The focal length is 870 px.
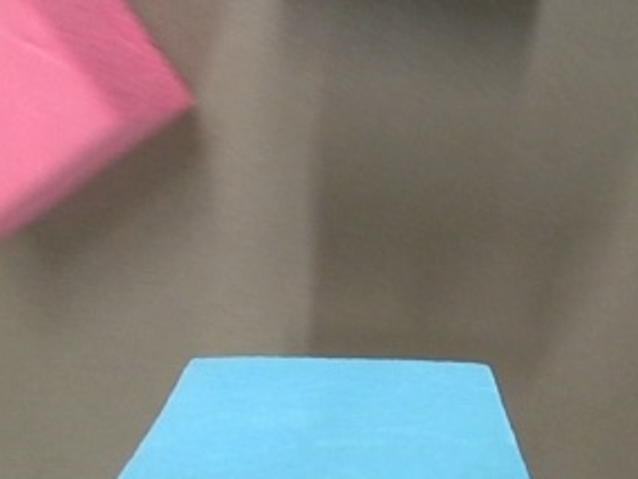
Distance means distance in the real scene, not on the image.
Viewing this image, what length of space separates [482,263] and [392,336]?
31 millimetres

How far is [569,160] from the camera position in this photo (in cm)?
21.5

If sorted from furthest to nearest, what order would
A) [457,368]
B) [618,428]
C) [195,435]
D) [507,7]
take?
[618,428], [507,7], [457,368], [195,435]

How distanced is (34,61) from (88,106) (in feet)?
0.042

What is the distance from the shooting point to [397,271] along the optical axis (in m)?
0.228

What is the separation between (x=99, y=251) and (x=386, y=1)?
0.101 m

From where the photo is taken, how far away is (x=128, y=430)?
0.249 m

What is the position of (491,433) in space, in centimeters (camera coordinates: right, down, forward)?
(2.7, 3.0, 13.4)

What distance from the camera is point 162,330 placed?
0.789ft

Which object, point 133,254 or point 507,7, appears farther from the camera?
point 133,254

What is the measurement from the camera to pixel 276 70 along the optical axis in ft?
0.723

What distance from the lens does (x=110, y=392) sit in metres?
0.247

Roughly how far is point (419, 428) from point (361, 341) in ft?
0.323

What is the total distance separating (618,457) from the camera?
0.231 metres

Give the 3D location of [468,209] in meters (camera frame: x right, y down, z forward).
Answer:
(0.039, -0.008, 0.221)

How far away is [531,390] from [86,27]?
14.3cm

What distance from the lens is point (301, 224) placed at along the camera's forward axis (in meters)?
0.228

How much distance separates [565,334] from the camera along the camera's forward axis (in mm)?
225

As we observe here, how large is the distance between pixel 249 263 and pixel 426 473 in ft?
0.394

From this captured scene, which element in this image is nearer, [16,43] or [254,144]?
[16,43]

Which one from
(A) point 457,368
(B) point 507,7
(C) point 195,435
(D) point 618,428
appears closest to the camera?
(C) point 195,435

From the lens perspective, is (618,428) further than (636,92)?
Yes

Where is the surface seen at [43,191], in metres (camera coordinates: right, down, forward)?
(-0.056, -0.010, 0.182)
